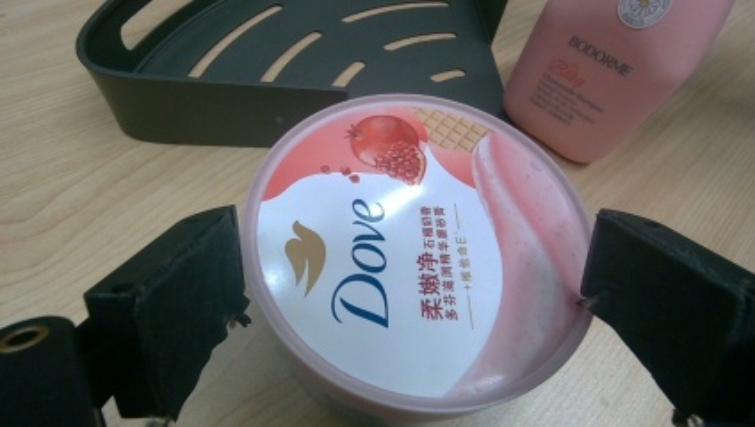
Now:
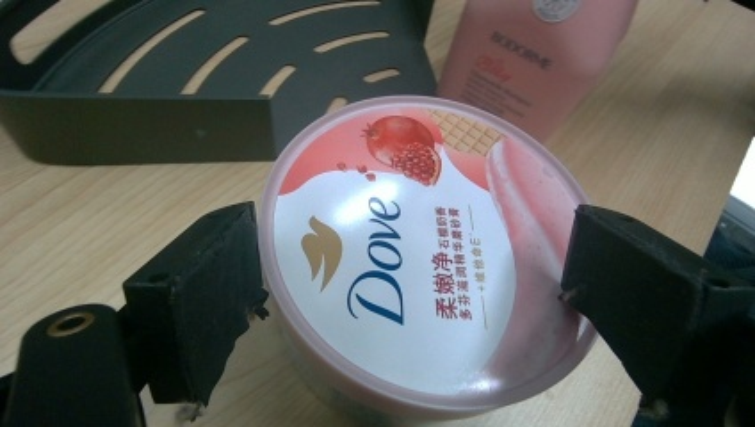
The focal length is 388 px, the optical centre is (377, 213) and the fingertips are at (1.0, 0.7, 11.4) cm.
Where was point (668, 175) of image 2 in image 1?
[744, 193]
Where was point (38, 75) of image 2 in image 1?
[139, 59]
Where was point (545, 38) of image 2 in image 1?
[627, 44]
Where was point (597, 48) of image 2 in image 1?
[683, 56]
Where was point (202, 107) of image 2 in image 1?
[279, 95]
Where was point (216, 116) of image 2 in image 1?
[292, 104]
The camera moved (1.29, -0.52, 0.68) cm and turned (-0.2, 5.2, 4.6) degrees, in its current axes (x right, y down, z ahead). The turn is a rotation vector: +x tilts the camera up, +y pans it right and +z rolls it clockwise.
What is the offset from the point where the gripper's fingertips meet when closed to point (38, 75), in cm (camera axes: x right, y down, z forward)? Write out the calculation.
Same point in image 1: (139, 59)
Lens distortion: small
Without the rotation = (139, 59) rotated by (0.2, -5.2, -4.6) degrees = (74, 70)
Disparity in x = 74 − 38 = 36 px
Pixels from centre = 74 − 377 = -303 px
Depth = (focal length × move right − pixels from centre × move ahead) / disparity = (388 × 1.29 − (-303) × 0.68) / 36 = (500.52 − (-206.04)) / 36 = 706.56 / 36 = 19.6 cm
Right of the camera ≈ -17.3 cm
Down from the camera ≈ -7.1 cm
From the fingertips = (right, down, depth) − fingertips = (-17.3, -7.1, 19.6) − (1.0, 0.7, 11.4) = (-18.3, -7.8, 8.2) cm
Is that point where the fingertips would close? no
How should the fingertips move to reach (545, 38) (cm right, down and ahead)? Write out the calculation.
Same point in image 1: (627, 44)
Lens distortion: small
Without the rotation = (627, 44) rotated by (0.2, -5.2, -4.6) degrees = (567, 34)
Disparity in x = 567 − 545 = 22 px
Pixels from centre = 567 − 377 = 190 px
Depth = (focal length × move right − pixels from centre × move ahead) / disparity = (388 × 1.29 − 190 × 0.68) / 22 = (500.52 − 129.2) / 22 = 371.32 / 22 = 16.9 cm
Right of the camera = (x − centre x) × depth / focal length = (545 − 377) × 16.9 / 388 = 7.3 cm
Down from the camera = (y − centre y) × depth / focal length = (38 − 213) × 16.9 / 388 = -7.6 cm
From the fingertips = (right, down, depth) − fingertips = (7.3, -7.6, 16.9) − (1.0, 0.7, 11.4) = (6.3, -8.3, 5.5) cm
Is that point where the fingertips would close? no
